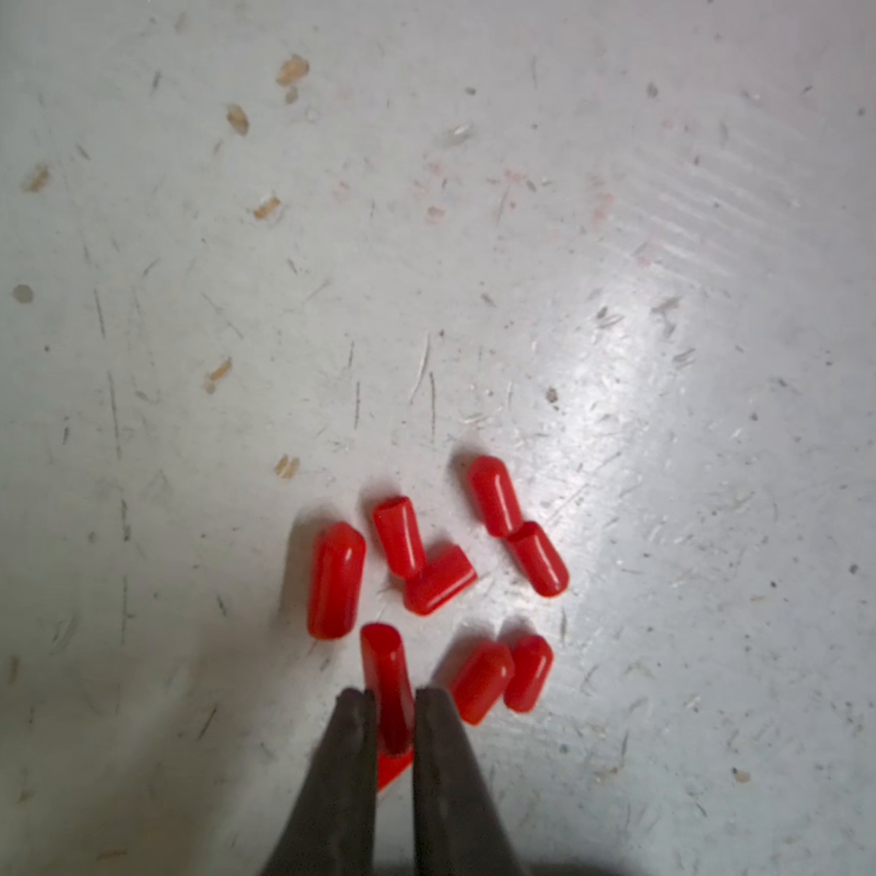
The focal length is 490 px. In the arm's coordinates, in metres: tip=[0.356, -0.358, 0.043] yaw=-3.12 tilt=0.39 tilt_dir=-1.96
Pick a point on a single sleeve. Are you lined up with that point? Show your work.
Single sleeve: at (386, 666)
Going straight down, the gripper lands at: (383, 663)
Offset right in the picture ≈ 0.001 m
Offset up in the picture ≈ -0.001 m
Picture right, in the arm's axes = (cos(yaw), sin(yaw)) = (cos(-3.12), sin(-3.12)) = (-1.000, -0.022)
Picture up, in the arm's axes = (-sin(yaw), cos(yaw)) = (0.022, -1.000)
Move = offset right × picture right + offset up × picture up = 0.001 × (-1.000, -0.022) + (-0.001) × (0.022, -1.000) = (-0.001, 0.001) m
Target = tip + move = (0.356, -0.358) + (-0.001, 0.001) = (0.355, -0.357) m
Length of the move = √((-0.001)² + 0.001²) = 0.001 m
Lined up (within 0.02 m)? 0.001 < 0.02, so yes
